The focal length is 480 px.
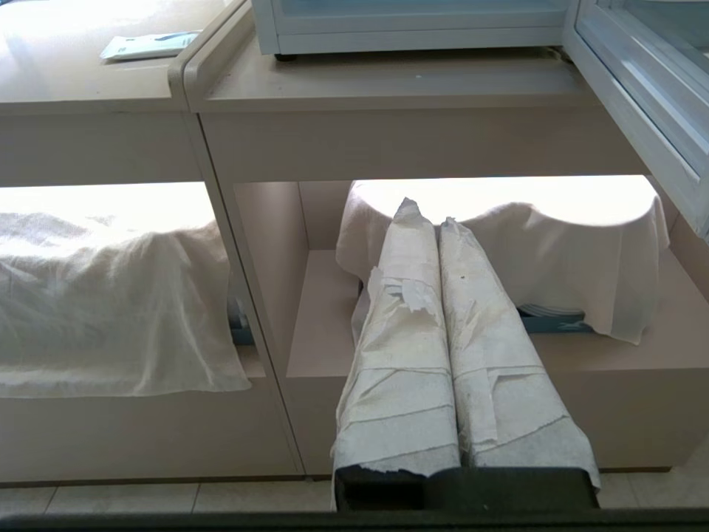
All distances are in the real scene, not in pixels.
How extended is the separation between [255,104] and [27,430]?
861mm

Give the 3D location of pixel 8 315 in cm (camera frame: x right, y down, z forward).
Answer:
(-59.8, 8.7, 87.7)

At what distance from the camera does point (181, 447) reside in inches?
39.99

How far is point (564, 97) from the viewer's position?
481mm

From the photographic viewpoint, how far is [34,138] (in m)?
0.551

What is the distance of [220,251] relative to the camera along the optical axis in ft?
2.690

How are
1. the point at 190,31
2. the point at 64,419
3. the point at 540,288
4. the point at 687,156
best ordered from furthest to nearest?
the point at 64,419 → the point at 540,288 → the point at 190,31 → the point at 687,156

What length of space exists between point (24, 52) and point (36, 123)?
0.590ft

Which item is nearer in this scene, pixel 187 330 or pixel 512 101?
pixel 512 101

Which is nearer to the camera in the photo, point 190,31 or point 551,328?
point 190,31

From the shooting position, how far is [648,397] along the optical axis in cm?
85.3

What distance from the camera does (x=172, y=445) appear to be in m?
1.007

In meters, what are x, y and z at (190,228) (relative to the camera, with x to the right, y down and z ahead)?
(-0.266, -0.062, 0.810)

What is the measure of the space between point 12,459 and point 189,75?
3.246ft

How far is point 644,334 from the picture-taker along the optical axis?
0.847m

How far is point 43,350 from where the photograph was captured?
0.890 metres

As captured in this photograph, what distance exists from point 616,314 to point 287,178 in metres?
0.602
